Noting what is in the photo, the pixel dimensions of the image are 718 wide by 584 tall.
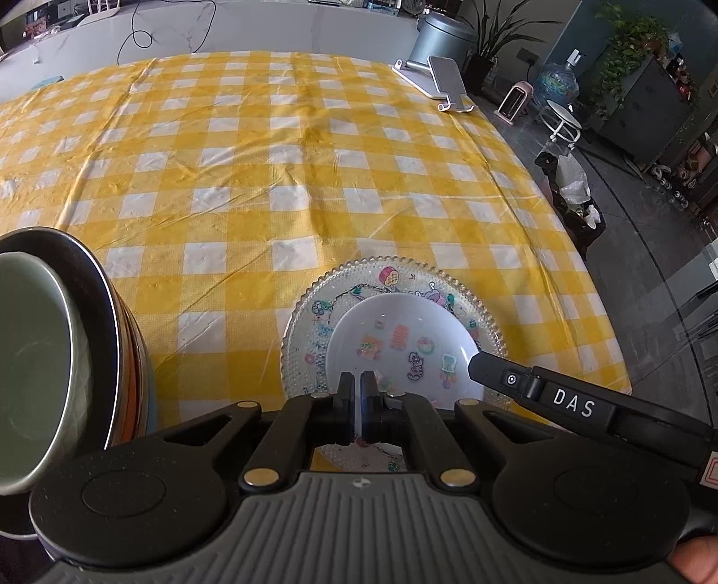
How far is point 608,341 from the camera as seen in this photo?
0.937ft

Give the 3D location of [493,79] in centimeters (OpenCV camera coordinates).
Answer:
(78.8, -129.7, 154.9)

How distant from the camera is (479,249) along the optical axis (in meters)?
0.29

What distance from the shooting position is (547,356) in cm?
25.0

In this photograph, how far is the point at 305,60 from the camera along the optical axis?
40.8 centimetres

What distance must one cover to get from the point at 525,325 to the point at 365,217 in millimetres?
162

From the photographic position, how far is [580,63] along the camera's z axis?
143.4cm

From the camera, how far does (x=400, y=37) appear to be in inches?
47.26

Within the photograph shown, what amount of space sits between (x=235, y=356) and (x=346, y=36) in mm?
1544

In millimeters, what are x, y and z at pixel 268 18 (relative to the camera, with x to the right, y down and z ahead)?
(-381, -1172, 986)

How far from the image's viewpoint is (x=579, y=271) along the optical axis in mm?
324

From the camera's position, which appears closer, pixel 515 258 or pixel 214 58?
pixel 515 258

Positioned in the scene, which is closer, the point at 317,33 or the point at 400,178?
the point at 400,178

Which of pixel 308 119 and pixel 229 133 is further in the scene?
pixel 308 119

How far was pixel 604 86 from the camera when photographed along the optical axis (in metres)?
1.52

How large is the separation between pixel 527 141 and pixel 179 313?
181.7 centimetres

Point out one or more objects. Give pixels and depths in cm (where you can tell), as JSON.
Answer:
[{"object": "phone stand", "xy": [444, 81], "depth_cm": 40.5}, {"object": "clear beaded glass plate", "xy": [314, 310]}, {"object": "small white bowl", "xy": [403, 342], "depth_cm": 19.8}]

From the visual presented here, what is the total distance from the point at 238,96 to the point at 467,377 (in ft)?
1.23
